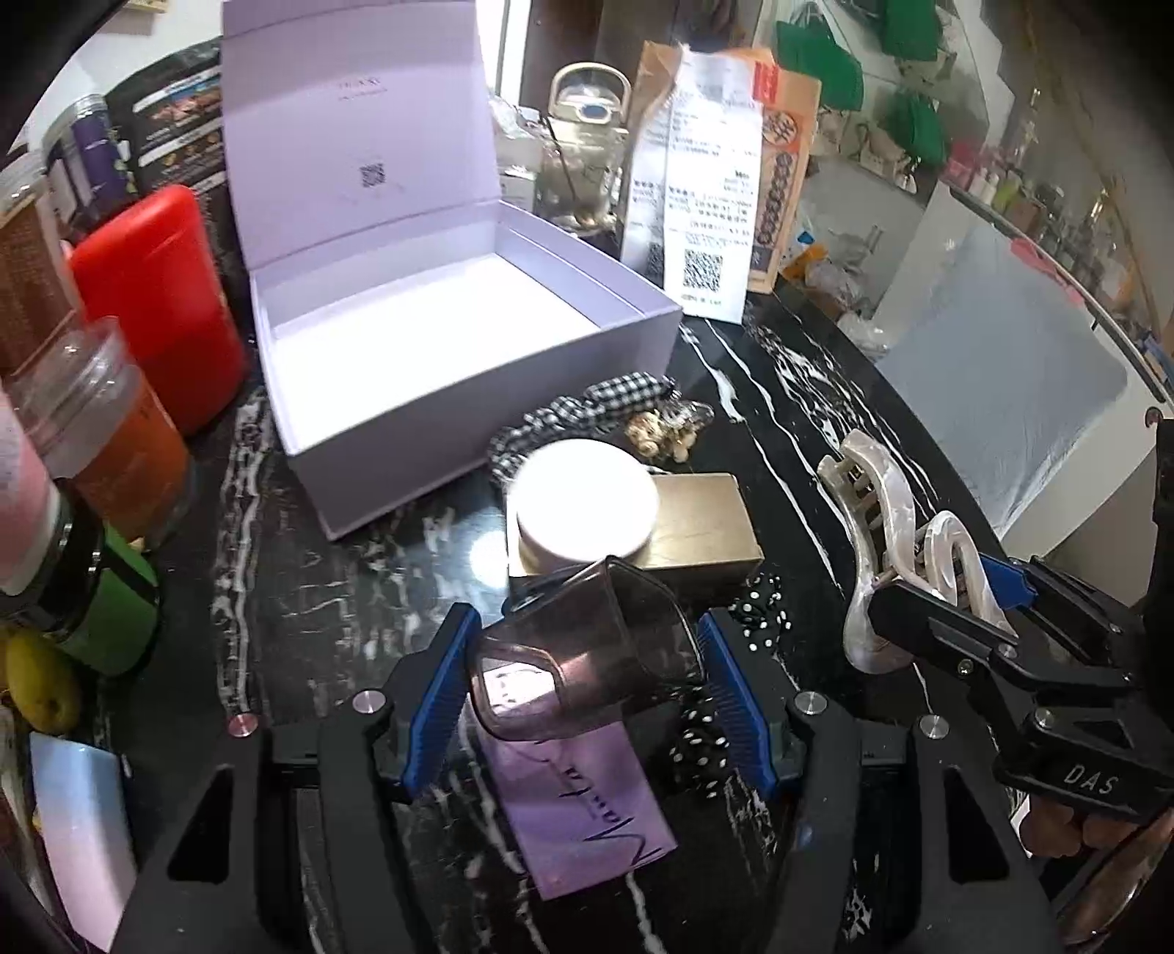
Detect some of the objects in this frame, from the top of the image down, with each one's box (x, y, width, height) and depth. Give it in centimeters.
lavender gift box: [222, 0, 458, 539]; 29.6 cm
glass kettle: [536, 62, 96, 174]; 41.7 cm
black white checkered scrunchie: [488, 372, 189, 115]; 20.9 cm
gold box: [506, 473, 257, 136]; 17.0 cm
purple card: [476, 722, 201, 178]; 12.6 cm

